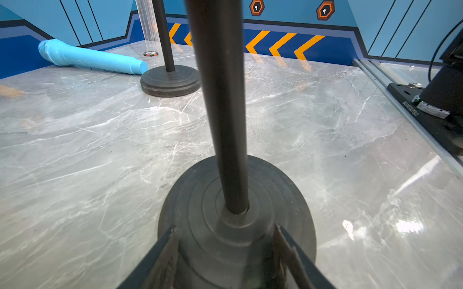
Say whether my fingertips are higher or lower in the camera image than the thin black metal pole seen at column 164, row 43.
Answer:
lower
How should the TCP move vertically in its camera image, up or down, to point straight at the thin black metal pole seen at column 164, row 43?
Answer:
up
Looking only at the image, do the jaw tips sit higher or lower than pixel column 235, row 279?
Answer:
higher
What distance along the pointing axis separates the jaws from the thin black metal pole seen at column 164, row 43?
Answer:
approx. 0.252 metres
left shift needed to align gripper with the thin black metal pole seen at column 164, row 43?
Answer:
yes
